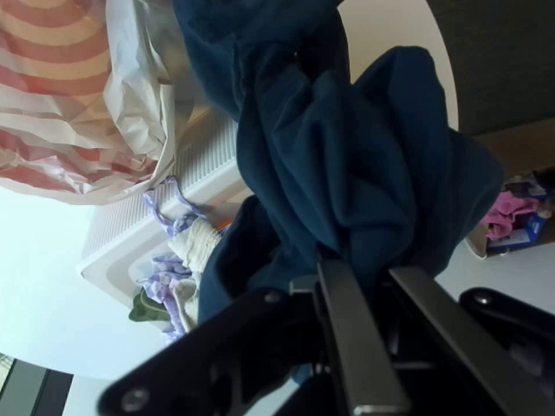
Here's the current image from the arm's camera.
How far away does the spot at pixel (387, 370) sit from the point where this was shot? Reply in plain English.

0.08m, roughly.

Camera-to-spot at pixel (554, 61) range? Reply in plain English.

The depth is 1.44m.

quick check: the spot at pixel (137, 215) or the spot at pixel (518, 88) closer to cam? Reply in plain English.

The spot at pixel (137, 215) is nearer.

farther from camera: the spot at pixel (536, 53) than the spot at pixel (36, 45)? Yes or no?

yes

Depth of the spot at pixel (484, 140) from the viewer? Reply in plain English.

Approximately 1.57m.

